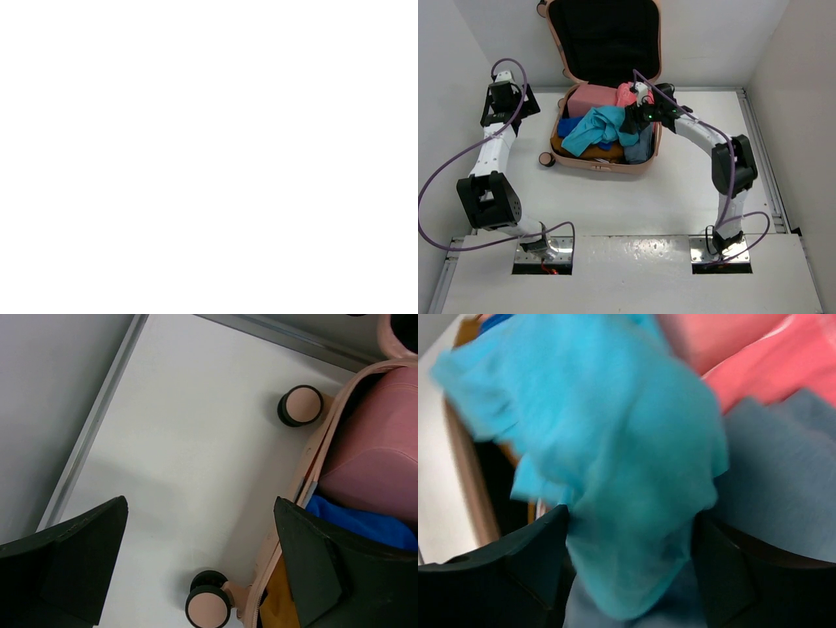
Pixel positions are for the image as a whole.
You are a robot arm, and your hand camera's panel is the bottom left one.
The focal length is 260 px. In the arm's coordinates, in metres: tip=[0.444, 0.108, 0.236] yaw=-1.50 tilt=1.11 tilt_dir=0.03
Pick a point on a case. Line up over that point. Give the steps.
Case: pixel (385, 445)
Spot straight below the gripper: (193, 520)
Offset right in the image ~ 0.179 m
Offset up in the image ~ 0.063 m
Image right, in the arm's axes = (cos(yaw), sin(yaw)) = (cos(-1.50), sin(-1.50)) = (0.071, -0.997)
Image up, in the arm's axes = (-sin(yaw), cos(yaw)) = (0.997, 0.071)
Move = offset right * image right + offset up * image up = 0.179 * (0.071, -0.997) + 0.063 * (0.997, 0.071) = (0.076, -0.174) m
New position = tip + move = (0.444, 0.108) + (0.076, -0.174) = (0.520, -0.066) m
Distance to move = sqrt(0.076**2 + (-0.174)**2) = 0.190 m
Lined up before moving (within 0.02 m)? 0.190 >= 0.02, so no
